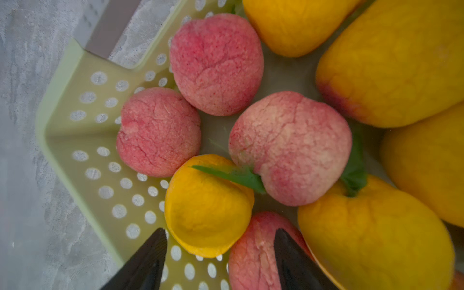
**Which way should I slide the crop box to centre the green basket located at (83, 130), right or left?**
Left.

**After turning this image 90 degrees to the right, is the green basket located at (83, 130) in the bottom or top half?**
Top.

